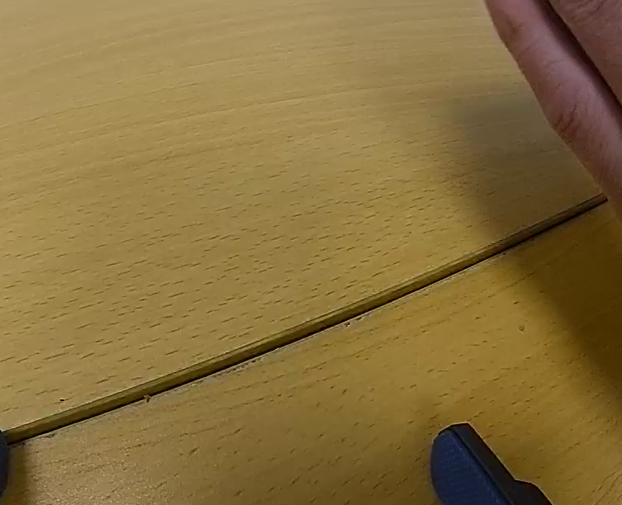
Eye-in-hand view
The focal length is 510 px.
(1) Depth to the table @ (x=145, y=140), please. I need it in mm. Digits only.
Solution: 170
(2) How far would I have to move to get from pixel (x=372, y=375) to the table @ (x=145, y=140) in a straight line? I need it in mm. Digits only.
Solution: 111
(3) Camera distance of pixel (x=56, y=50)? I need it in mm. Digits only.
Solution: 202
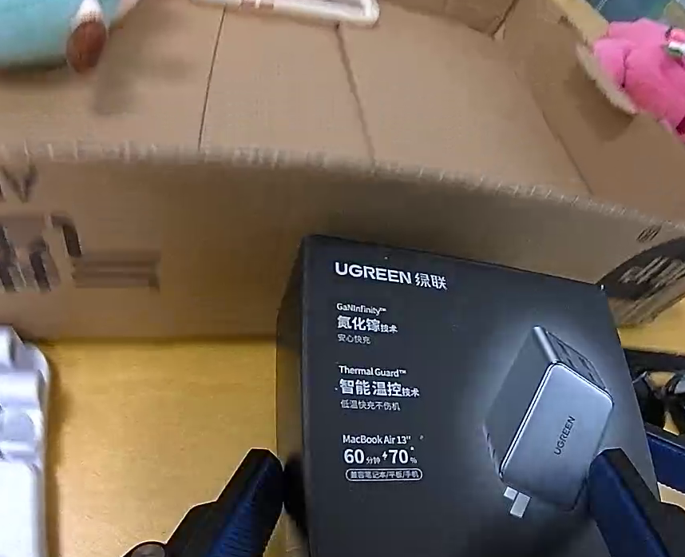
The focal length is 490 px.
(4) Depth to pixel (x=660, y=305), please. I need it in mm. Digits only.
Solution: 233
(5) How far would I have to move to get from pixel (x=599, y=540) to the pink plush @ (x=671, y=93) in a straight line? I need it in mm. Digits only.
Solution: 507
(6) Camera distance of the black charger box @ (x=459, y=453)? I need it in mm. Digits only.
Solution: 104
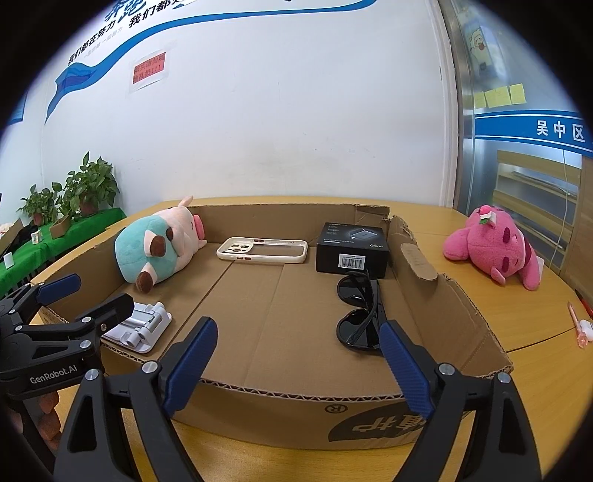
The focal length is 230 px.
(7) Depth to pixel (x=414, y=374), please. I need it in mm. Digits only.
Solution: 67
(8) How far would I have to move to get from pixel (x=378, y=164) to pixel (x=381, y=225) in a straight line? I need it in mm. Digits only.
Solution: 566
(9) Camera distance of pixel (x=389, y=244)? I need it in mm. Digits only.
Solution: 351
